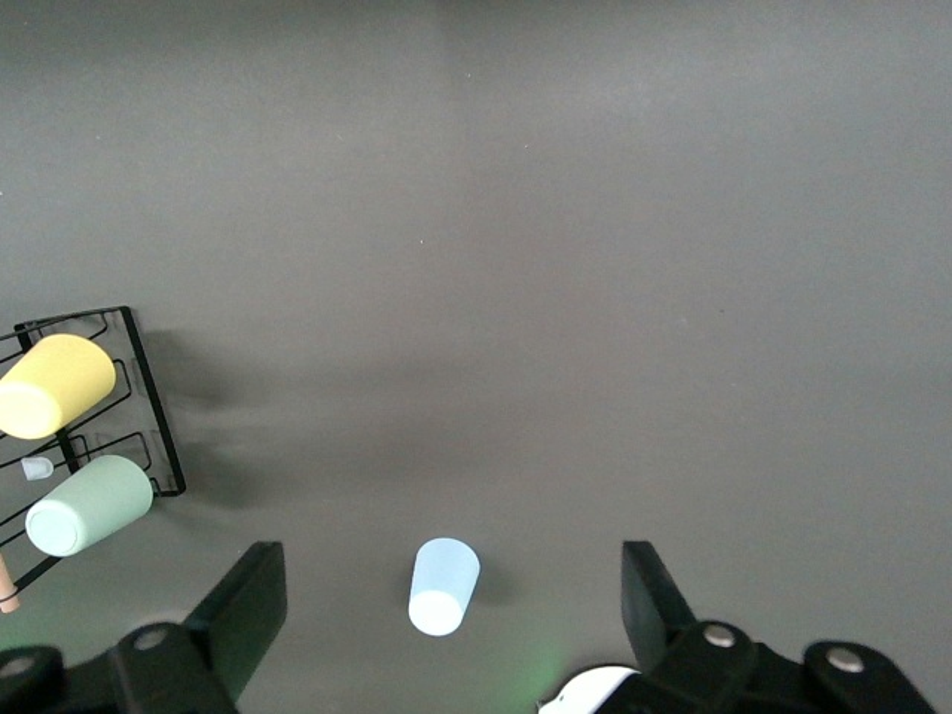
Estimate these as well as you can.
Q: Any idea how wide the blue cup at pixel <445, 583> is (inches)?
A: 2.7 inches
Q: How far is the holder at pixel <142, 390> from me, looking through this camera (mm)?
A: 647 millimetres
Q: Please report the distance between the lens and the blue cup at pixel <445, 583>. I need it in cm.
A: 60.3 centimetres
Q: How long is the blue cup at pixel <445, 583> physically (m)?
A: 0.107 metres
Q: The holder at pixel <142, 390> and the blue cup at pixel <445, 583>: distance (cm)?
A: 40.2 centimetres
